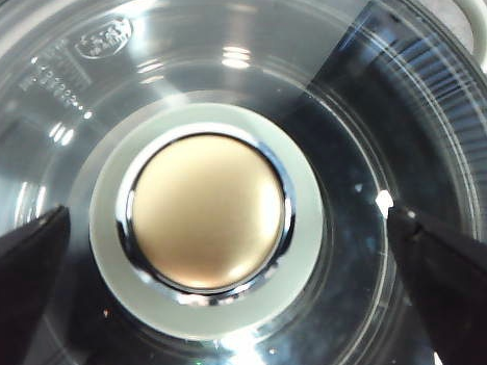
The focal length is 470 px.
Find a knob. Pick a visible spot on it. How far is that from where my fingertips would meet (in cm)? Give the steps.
Where the fingertips would meet: pixel (229, 218), depth ≈ 13.3 cm
Knob: pixel (206, 210), depth ≈ 12.4 cm
Ahead = object depth - fingertip depth = 12.4 - 13.3 = -0.9 cm
Right of the fingertips ≈ -0.6 cm
Down from the fingertips ≈ -0.4 cm
Distance = √(ahead² + right² + down²) = √((-0.9)² + (-0.6)² + (-0.4)²) = 1.2 cm
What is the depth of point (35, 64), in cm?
19.7
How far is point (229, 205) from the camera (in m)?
0.12
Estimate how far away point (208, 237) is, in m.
0.12
